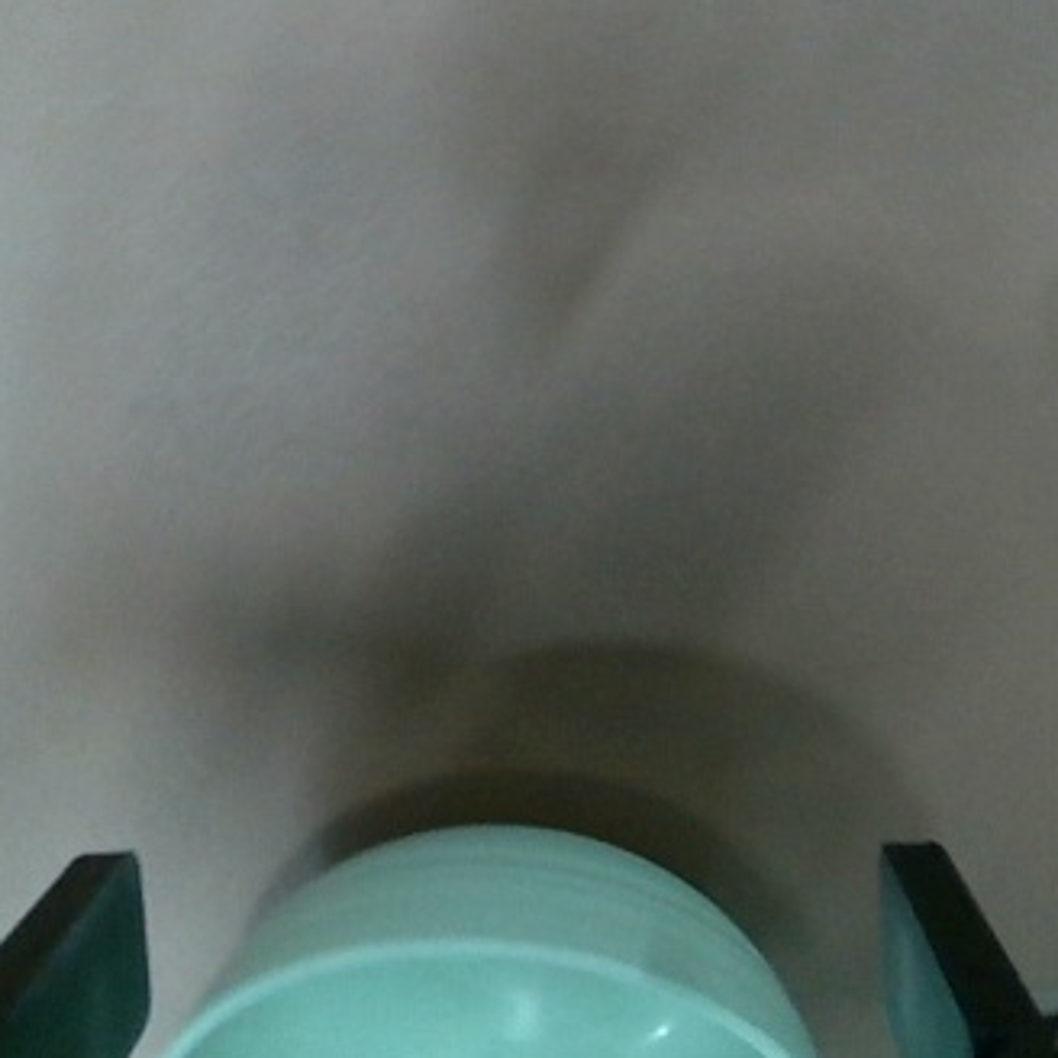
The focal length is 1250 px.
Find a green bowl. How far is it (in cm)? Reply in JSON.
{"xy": [504, 1001], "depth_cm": 25.8}
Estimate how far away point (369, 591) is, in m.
0.24
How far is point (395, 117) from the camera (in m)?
0.20
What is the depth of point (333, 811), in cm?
26.0
